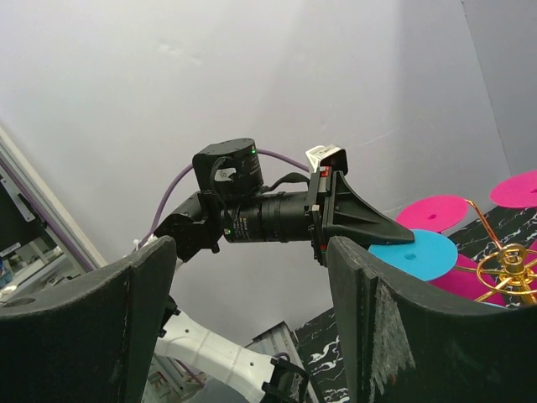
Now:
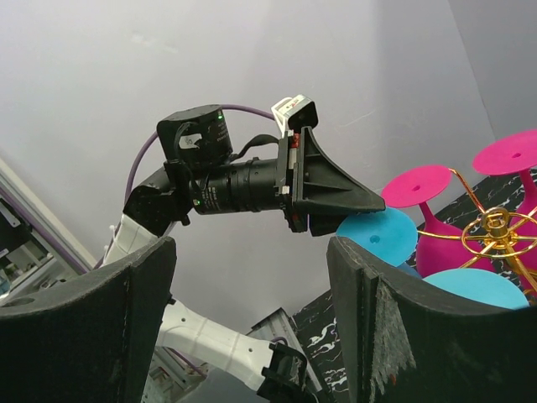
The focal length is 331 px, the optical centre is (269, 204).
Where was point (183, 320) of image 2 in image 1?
[186, 331]
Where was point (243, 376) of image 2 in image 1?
[244, 390]
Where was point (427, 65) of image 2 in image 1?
[445, 91]
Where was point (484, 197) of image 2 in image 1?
[495, 226]
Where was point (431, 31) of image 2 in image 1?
[451, 58]
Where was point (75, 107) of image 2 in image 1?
[98, 109]
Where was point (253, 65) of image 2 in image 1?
[274, 81]
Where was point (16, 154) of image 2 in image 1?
[37, 152]
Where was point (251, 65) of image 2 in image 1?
[272, 80]
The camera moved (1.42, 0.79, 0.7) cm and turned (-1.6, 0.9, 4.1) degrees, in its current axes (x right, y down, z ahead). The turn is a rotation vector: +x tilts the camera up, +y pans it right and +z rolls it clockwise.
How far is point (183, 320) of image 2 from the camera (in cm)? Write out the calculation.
In image 1: (186, 331)
Lens distortion: small
Corrected for the turn = (186, 331) rotated by (1.6, -0.9, -4.1) degrees = (190, 327)
Shift in x = 190 - 183 = 7 px, too small to triangulate
Depth by eye ≈ 52.5 cm
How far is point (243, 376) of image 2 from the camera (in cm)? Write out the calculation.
In image 1: (244, 390)
Lens distortion: small
Corrected for the turn = (244, 390) rotated by (1.6, -0.9, -4.1) degrees = (252, 380)
Shift in x = 252 - 243 = 9 px, too small to triangulate
Depth by eye ≈ 52.1 cm
